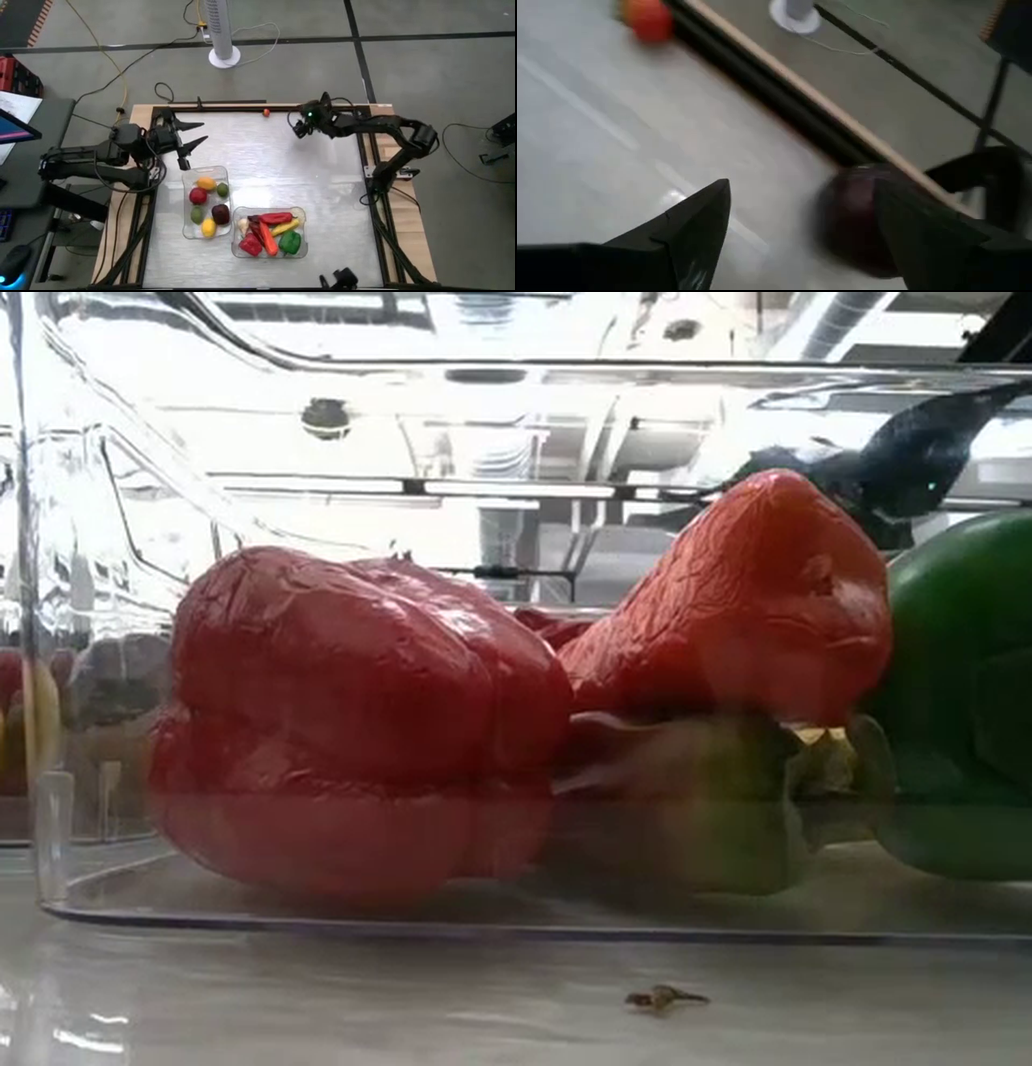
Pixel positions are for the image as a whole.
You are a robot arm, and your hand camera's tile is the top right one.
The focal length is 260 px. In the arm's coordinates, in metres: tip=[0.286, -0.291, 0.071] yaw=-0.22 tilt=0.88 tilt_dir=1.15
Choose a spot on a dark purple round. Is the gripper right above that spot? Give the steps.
Dark purple round: pixel (859, 217)
Going straight down, the gripper lands at: (769, 226)
Gap right in the image ≈ 0.042 m
Gap up in the image ≈ -0.001 m
Image right, in the arm's axes = (cos(yaw), sin(yaw)) = (cos(-0.22), sin(-0.22)) = (0.976, -0.218)
Image up, in the arm's axes = (-sin(yaw), cos(yaw)) = (0.218, 0.976)
Move = gap right · image right + gap up · image up = 0.042 · (0.976, -0.218) + (-0.001) · (0.218, 0.976) = (0.041, -0.010) m
New position = tip + move = (0.286, -0.291) + (0.041, -0.010) = (0.327, -0.301) m
Distance to move = √(0.041² + (-0.010)²) = 0.042 m
Lined up (within 0.02 m)? 0.042 ≥ 0.02, so no
